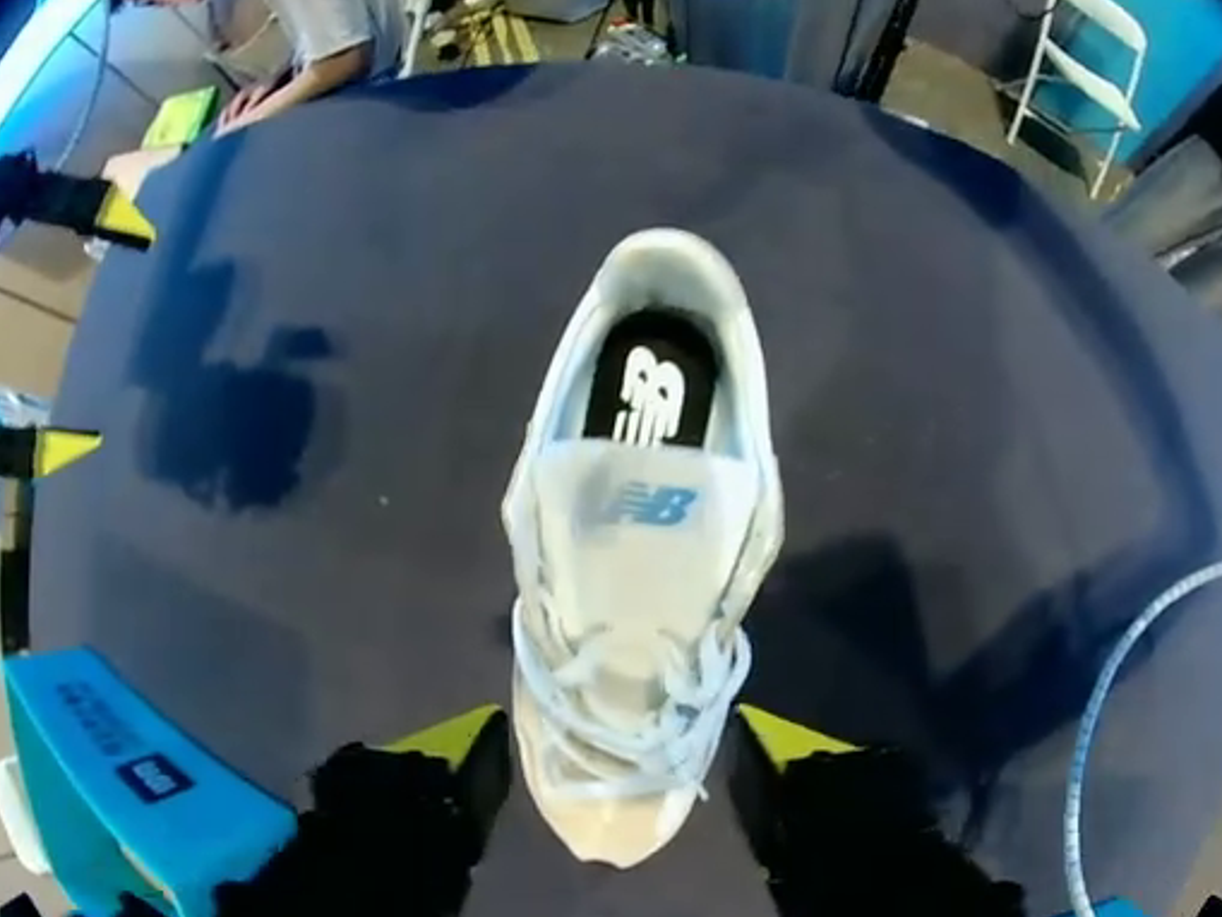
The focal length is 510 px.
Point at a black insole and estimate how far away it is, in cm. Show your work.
Position in the image: (659, 368)
Edge pixels: (596, 366), (715, 388)
Size in the image = √((715 - 596)² + (388 - 366)²) = 121 px
Actual size ≈ 4.8 cm
Depth = focal length · actual size / size in the image = 510 · 4.8 / 121 = 20.2 cm
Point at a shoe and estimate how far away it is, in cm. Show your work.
Position in the image: (642, 507)
Edge pixels: (512, 548), (779, 548)
Size in the image = 779 - 512 = 267 px
Actual size ≈ 9.3 cm
Depth = focal length · actual size / size in the image = 510 · 9.3 / 267 = 17.8 cm
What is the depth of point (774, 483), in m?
0.169
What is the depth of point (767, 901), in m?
0.245
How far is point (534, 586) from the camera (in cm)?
17.9
